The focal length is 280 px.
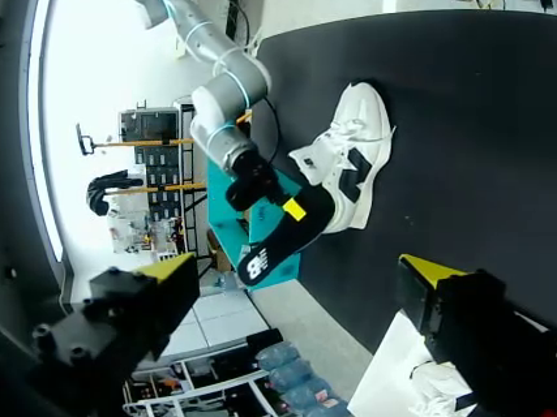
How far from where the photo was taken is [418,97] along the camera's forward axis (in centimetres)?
37.0

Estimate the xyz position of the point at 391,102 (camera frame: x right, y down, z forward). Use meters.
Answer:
(0.196, -0.179, 0.419)

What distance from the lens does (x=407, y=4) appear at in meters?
0.960

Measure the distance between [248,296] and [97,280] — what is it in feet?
12.121

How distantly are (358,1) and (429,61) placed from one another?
4.459 ft

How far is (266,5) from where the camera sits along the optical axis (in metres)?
2.158

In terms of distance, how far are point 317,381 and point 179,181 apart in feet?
8.445

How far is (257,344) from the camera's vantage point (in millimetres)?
2869

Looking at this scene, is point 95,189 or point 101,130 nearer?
point 95,189

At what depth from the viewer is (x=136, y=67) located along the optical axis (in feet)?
8.285

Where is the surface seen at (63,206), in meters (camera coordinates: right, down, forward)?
(-2.858, 0.118, 2.834)

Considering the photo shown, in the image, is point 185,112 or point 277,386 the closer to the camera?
point 277,386

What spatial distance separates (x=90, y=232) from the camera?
316.5cm

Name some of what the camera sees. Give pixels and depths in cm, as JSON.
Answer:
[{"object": "sneaker", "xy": [350, 147], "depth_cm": 43.1}]

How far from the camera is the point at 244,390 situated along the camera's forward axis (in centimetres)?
238.0

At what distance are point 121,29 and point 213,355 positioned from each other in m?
3.762

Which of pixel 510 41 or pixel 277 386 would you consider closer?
pixel 510 41

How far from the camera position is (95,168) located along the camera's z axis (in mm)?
2843
